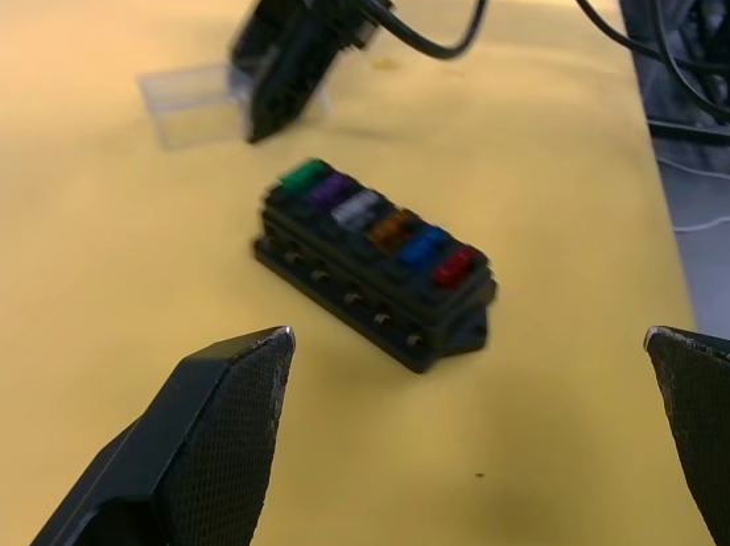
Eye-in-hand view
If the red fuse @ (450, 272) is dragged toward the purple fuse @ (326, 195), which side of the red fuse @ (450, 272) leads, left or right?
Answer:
Left.
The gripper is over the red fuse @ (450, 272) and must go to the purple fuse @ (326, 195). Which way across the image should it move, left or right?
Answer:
Left.
